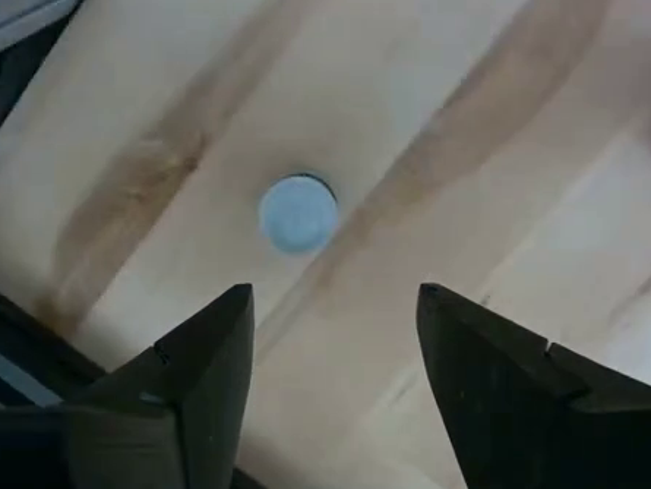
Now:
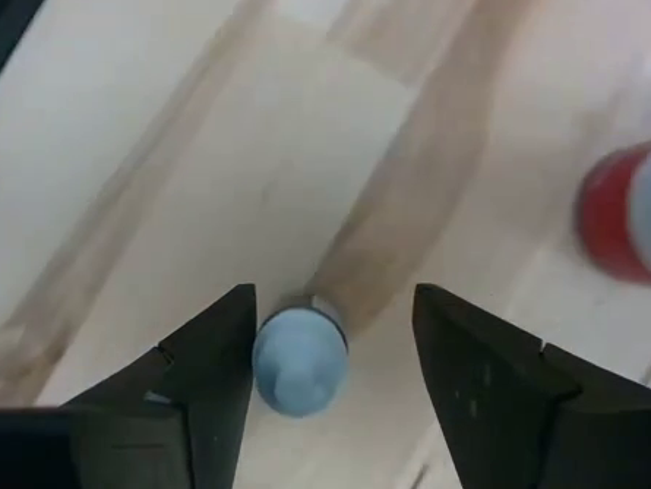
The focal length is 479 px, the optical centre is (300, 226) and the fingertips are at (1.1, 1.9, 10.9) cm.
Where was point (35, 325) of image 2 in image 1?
[173, 140]
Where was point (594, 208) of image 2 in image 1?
out of view
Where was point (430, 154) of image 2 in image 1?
[546, 35]
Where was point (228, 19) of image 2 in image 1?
out of view
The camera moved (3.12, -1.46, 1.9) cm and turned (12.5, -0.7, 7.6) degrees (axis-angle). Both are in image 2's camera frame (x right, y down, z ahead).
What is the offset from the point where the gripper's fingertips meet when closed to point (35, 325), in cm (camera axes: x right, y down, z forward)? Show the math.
Same point in image 1: (173, 140)
Lens distortion: small
Without the rotation = (173, 140) rotated by (-12.5, 0.7, -7.6) degrees = (177, 262)
Shift in x = 177 − 35 = 142 px
Pixels from centre = 177 − 300 = -123 px
Depth = (focal length × move right − pixels from centre × move ahead) ÷ shift = (479 × 3.12 − (-123) × 1.9) ÷ 142 = (1494.48 − (-233.7)) ÷ 142 = 1728.18 ÷ 142 = 12.2 cm
Right of the camera = (x − centre x) × depth ÷ focal length = (35 − 300) × 12.2 ÷ 479 = -6.7 cm
Down from the camera = (y − centre y) × depth ÷ focal length = (325 − 226) × 12.2 ÷ 479 = 2.5 cm
From the fingertips = (right, down, depth) − fingertips = (-6.7, 2.5, 12.2) − (1.1, 1.9, 10.9) = (-7.8, 0.6, 1.3) cm
Between the fingers? no
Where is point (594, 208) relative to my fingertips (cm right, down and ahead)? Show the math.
Same point in image 1: out of view, so can't triangulate
Depth by eye ≈ 10.8 cm
Right of the camera = (x − centre x) × depth ÷ focal length = (594 − 300) × 10.8 ÷ 479 = 6.6 cm
Down from the camera = (y − centre y) × depth ÷ focal length = (208 − 226) × 10.8 ÷ 479 = -0.4 cm
From the fingertips = (right, down, depth) − fingertips = (6.6, -0.4, 10.8) − (1.1, 1.9, 10.9) = (5.5, -2.3, -0.1) cm
Between the fingers? no
